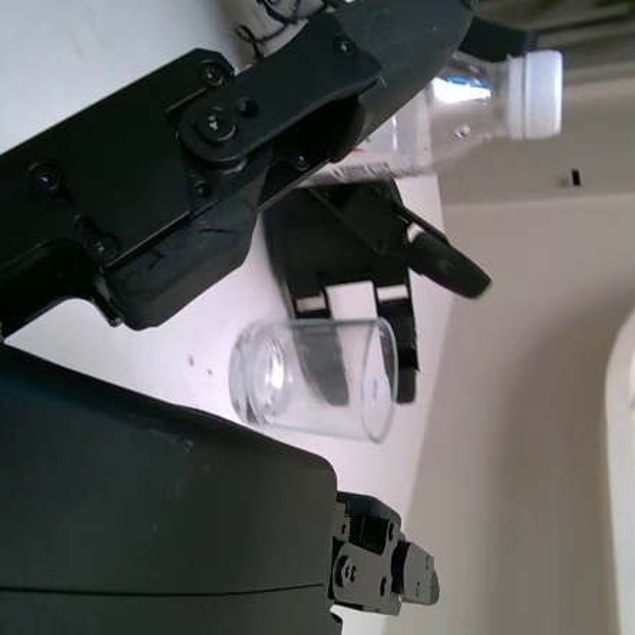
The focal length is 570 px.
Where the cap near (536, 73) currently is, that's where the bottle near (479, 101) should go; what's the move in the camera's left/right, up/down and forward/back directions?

Right: 1.9 cm, up: 0.7 cm, back: 0.9 cm

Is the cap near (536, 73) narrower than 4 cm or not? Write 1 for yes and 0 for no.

1

